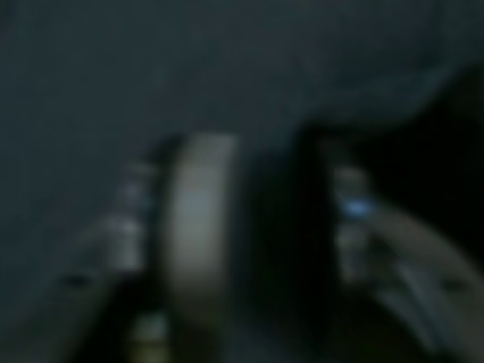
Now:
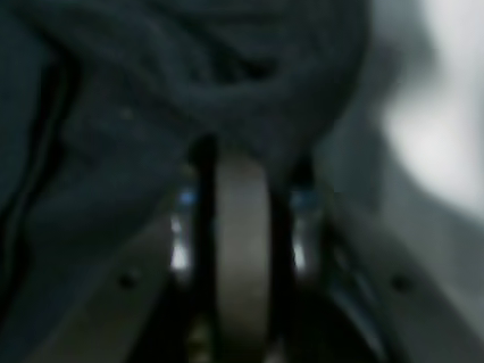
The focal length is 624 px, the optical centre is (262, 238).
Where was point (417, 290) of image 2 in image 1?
on the gripper
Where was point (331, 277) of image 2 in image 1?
on the gripper
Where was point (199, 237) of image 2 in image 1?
on the gripper
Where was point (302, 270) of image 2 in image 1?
on the gripper
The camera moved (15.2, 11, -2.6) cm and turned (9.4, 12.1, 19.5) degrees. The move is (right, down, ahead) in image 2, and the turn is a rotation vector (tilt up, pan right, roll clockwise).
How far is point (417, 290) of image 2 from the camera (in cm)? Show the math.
In image 1: it moves with the camera, so can't triangulate
Estimated depth ≈ 8.3 cm
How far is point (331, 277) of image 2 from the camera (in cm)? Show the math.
In image 1: it moves with the camera, so can't triangulate
Estimated depth ≈ 9.1 cm
